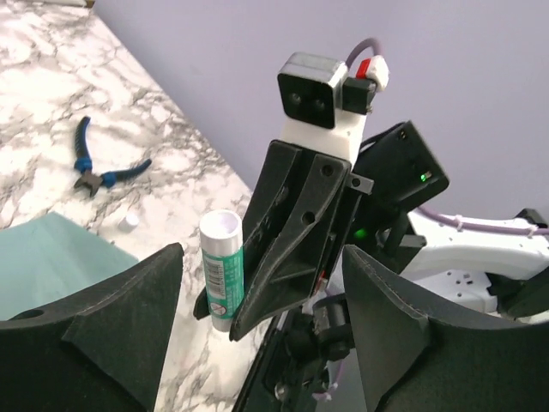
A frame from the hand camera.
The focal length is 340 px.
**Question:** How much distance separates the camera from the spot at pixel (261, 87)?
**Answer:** About 71.6 centimetres

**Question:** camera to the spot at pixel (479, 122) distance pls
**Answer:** About 63.2 centimetres

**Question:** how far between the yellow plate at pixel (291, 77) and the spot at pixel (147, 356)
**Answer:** The camera can't see the yellow plate from here.

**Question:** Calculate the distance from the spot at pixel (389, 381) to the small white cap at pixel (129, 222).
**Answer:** About 45.4 centimetres

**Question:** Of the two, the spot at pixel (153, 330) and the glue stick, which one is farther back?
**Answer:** The glue stick

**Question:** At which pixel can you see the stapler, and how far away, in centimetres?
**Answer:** No stapler in view, so I can't say.

